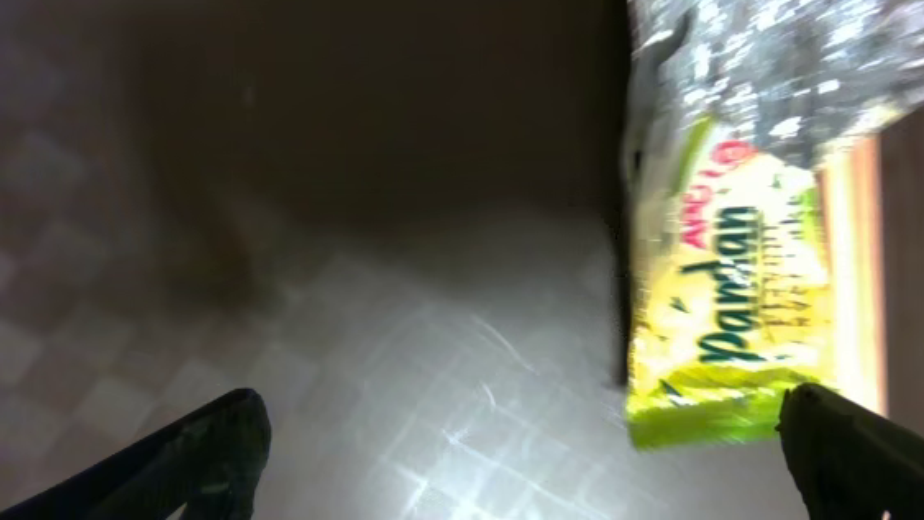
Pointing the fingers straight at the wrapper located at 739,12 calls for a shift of 4.8 centimetres to the right and 6.3 centimetres up.
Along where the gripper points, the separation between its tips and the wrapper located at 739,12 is 5.6 centimetres.
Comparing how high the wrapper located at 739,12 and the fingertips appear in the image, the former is higher.
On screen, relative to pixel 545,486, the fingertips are higher.
